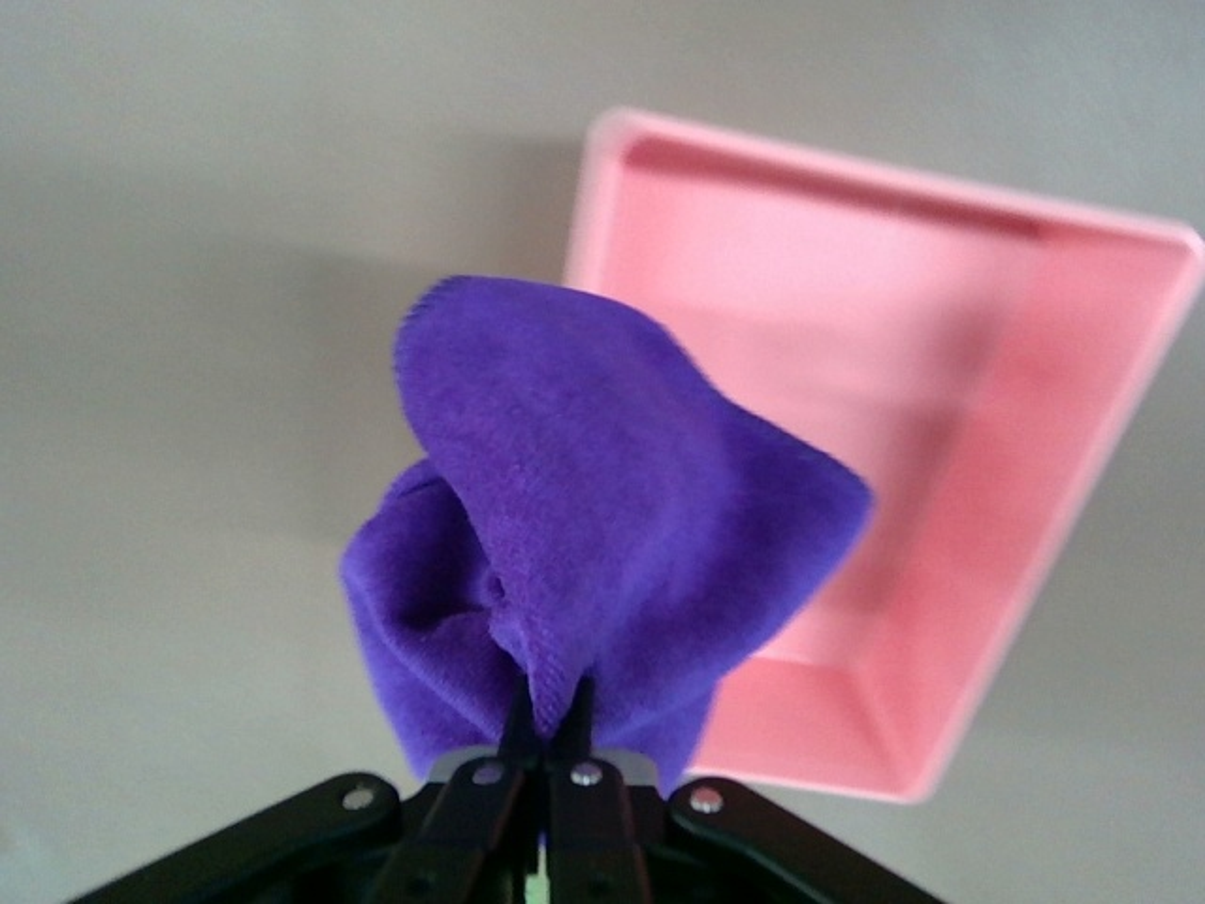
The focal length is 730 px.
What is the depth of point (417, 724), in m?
0.170
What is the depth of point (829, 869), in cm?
9.4
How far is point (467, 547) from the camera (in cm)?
16.2
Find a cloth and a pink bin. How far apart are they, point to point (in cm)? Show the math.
Cloth: at (603, 547), depth ~ 13.9 cm
Pink bin: at (1055, 490), depth ~ 33.9 cm
Difference in the image plane ~ 21.1 cm
Depth difference = 33.9 - 13.9 = 20.0 cm
Straight-line distance = sqrt(difference in the image plane**2 + depth difference**2) = sqrt(21.1**2 + 20.0**2) = 29.1 cm
